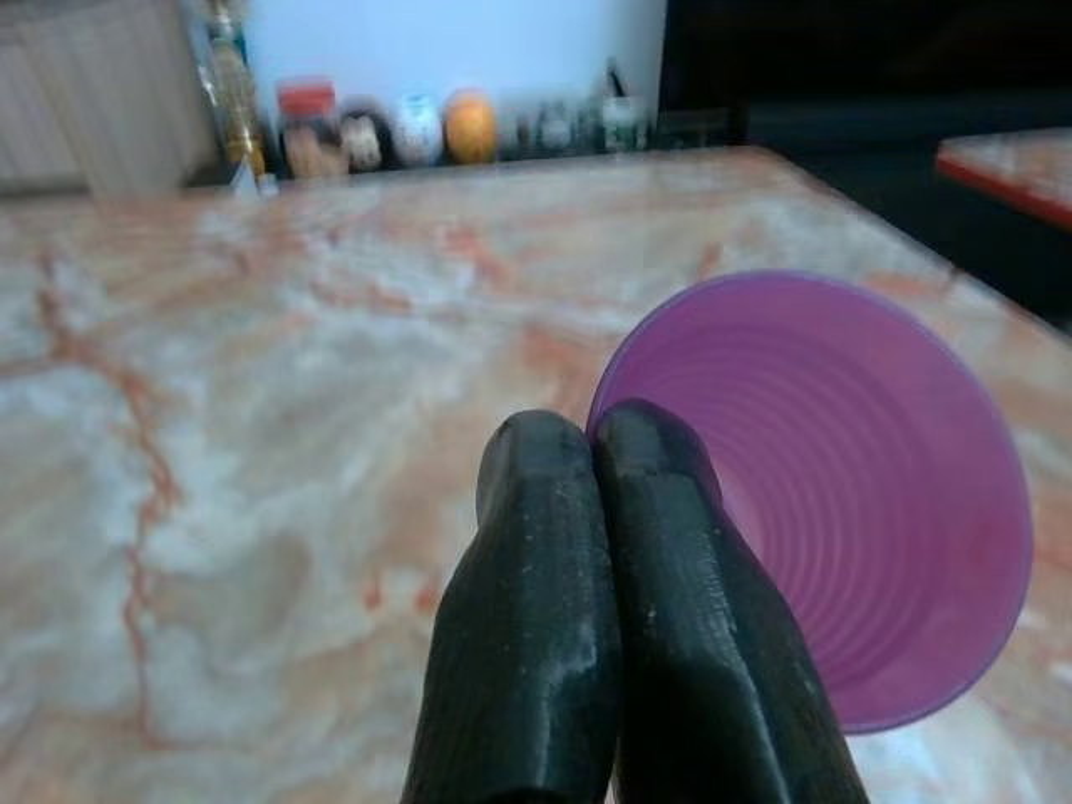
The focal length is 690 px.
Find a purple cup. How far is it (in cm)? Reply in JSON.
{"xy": [865, 459], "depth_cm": 13.8}
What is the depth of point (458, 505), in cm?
33.9
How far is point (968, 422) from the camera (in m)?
0.119
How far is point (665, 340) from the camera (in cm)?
13.5
